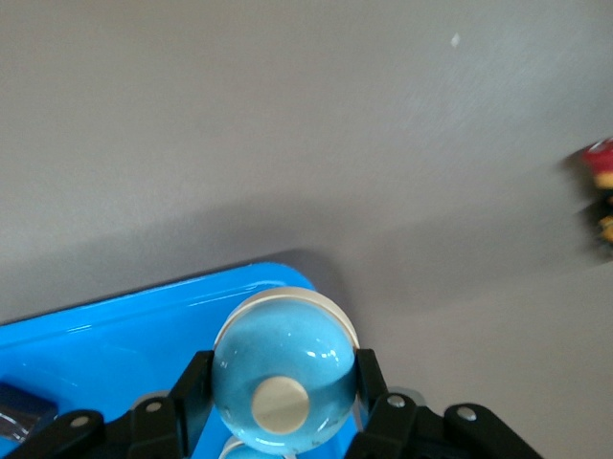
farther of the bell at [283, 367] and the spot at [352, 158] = spot at [352, 158]
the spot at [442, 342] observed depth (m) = 0.274
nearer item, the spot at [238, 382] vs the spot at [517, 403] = spot at [238, 382]
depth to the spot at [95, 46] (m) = 0.265
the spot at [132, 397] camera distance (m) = 0.308
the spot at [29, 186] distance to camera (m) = 0.288
